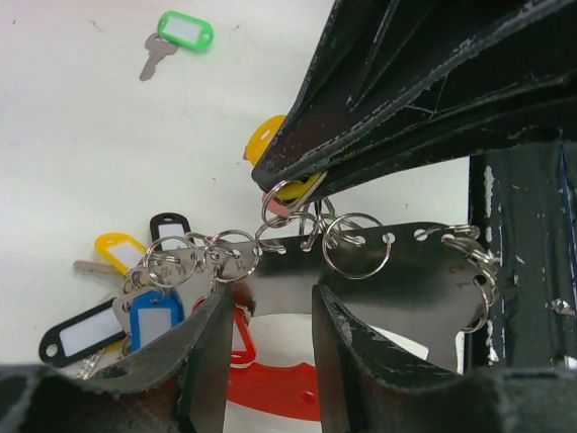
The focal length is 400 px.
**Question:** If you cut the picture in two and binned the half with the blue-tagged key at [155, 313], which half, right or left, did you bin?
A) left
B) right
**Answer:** A) left

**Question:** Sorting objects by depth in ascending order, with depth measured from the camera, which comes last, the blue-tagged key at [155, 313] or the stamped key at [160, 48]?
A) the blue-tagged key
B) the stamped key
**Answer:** B) the stamped key

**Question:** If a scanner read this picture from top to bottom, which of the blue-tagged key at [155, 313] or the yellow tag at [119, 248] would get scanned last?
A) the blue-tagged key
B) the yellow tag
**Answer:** A) the blue-tagged key

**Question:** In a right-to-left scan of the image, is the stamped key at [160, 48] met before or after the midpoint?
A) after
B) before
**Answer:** A) after

